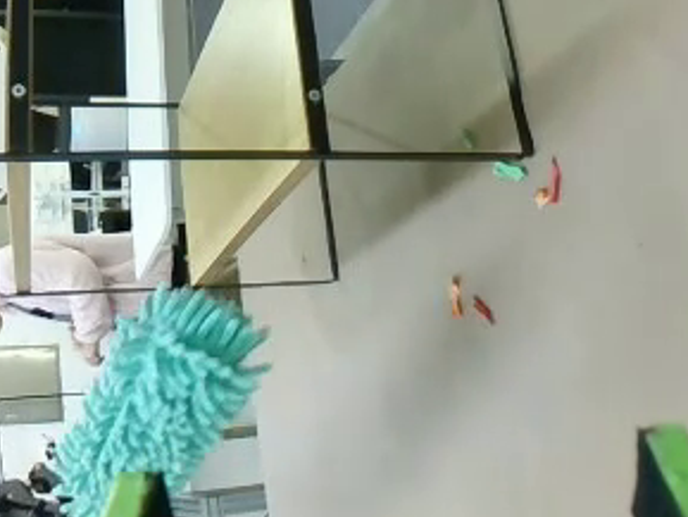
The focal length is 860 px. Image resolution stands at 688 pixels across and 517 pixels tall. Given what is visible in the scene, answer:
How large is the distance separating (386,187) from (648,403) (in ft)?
1.271

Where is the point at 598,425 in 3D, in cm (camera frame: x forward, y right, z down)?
(51.7, 16.0, 10.7)

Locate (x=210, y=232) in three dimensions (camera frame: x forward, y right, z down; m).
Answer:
(0.779, -0.123, -0.023)

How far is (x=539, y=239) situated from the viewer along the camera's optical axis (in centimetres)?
57.3

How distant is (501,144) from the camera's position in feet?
1.995

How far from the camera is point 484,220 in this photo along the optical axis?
0.638 metres

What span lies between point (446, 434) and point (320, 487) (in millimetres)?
358

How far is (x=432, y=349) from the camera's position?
28.63 inches

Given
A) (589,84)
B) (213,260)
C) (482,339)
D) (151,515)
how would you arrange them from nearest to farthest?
(151,515) → (589,84) → (482,339) → (213,260)

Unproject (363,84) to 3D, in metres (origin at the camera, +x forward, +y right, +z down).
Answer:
(0.844, 0.019, -0.174)

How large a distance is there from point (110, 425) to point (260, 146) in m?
0.235

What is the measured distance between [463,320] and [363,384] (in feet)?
0.766

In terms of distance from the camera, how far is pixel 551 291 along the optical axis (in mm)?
561

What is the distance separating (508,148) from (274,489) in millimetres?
768

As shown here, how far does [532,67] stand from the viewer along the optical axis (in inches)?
22.24

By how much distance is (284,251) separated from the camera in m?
1.096

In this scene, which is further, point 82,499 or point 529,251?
point 82,499

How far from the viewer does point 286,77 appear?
54.4 centimetres

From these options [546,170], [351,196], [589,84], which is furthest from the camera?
[351,196]

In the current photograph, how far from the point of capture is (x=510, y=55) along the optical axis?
588mm

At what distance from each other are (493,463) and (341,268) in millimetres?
334

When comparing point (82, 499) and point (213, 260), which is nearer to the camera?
point (82, 499)

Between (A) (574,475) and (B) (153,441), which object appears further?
(B) (153,441)
